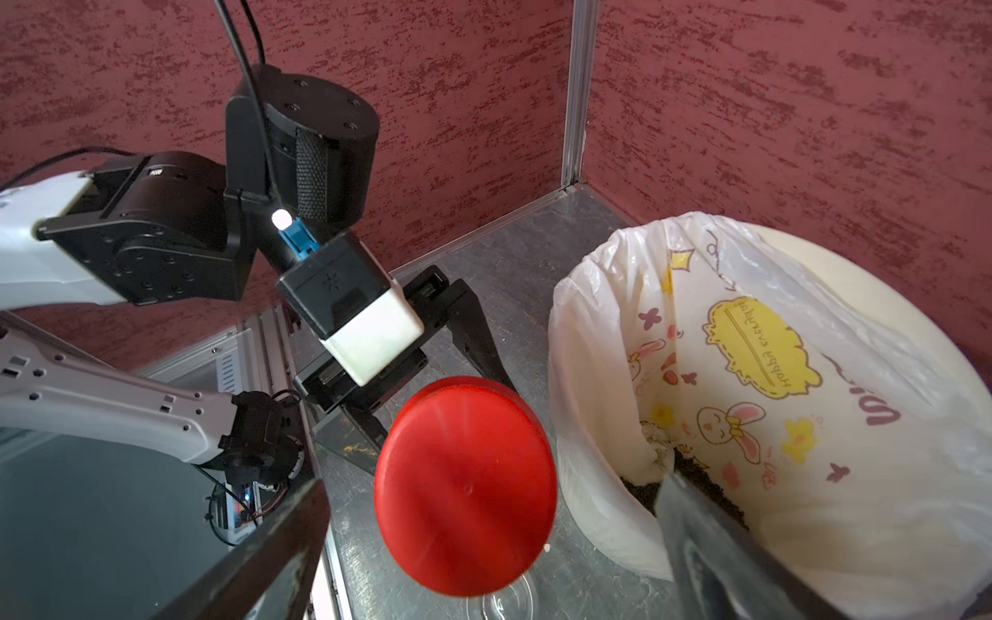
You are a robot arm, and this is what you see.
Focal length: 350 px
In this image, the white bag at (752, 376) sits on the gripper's right.
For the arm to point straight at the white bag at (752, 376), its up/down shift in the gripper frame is 0.119 m down.
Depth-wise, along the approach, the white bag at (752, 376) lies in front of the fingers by 0.208 m.
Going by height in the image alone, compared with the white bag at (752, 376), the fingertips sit lower.
